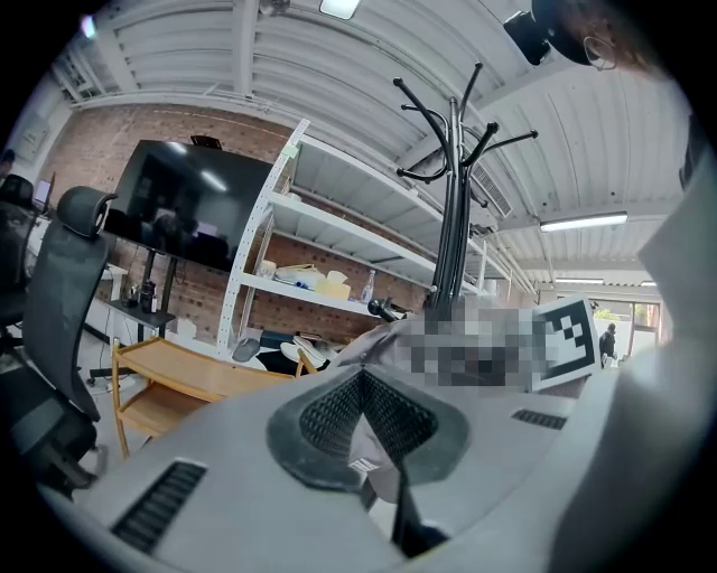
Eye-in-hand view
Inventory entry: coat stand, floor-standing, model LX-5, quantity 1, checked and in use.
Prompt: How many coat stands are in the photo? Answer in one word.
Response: One

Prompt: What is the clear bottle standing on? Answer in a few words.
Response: A shelf of the metal rack

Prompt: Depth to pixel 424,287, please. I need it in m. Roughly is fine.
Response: 2.0m

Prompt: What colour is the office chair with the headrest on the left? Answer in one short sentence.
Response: The office chair is black.

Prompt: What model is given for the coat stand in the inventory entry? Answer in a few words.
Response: Model LX-5

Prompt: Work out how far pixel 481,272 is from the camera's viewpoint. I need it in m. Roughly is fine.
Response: 1.5m

